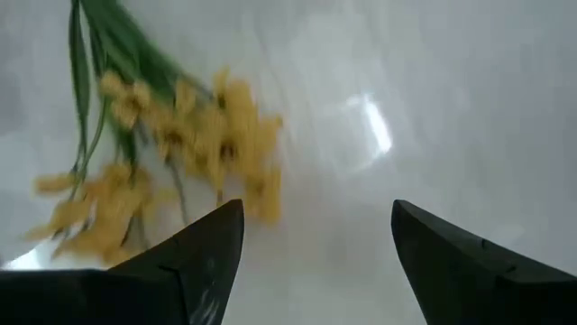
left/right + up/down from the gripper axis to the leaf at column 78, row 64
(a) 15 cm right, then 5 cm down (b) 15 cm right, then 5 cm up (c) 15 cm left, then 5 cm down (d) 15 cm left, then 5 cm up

d

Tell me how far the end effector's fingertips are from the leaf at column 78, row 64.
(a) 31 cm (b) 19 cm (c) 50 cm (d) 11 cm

b

